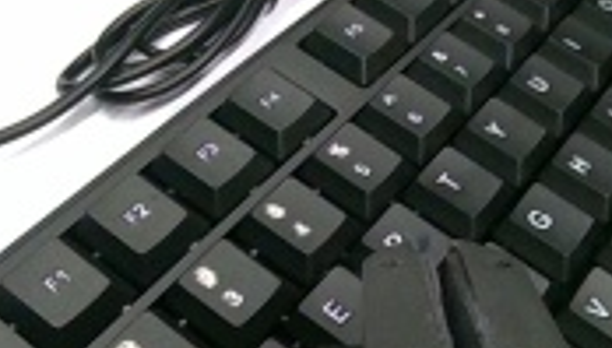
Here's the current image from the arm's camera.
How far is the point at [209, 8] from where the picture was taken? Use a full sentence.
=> Relative to the camera, the point at [209, 8] sits at a depth of 20.8 cm.
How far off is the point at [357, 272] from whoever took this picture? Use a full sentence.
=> The point at [357, 272] appears at a camera distance of 14.1 cm.
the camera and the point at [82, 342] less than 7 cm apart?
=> No
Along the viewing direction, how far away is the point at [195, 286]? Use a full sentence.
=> The point at [195, 286] lies at roughly 13.4 cm from the camera.
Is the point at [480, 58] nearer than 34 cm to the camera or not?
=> Yes
